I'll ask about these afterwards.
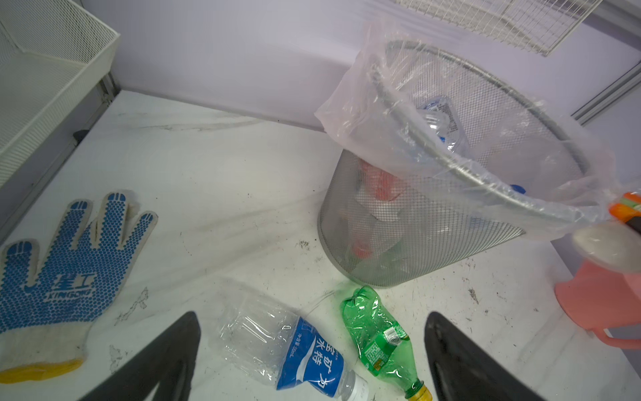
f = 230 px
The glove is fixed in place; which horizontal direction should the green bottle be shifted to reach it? left
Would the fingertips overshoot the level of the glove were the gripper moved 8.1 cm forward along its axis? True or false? false
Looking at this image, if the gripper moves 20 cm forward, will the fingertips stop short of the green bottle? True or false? false
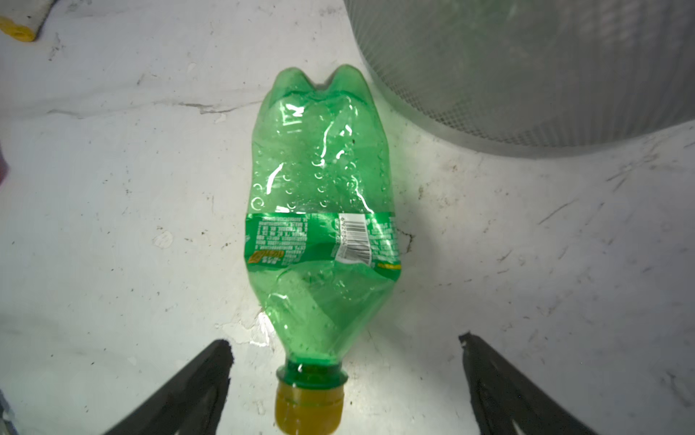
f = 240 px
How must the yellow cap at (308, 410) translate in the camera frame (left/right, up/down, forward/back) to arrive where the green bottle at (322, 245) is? 0.3 cm right, 5.7 cm up, 2.8 cm forward
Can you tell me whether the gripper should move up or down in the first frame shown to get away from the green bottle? up
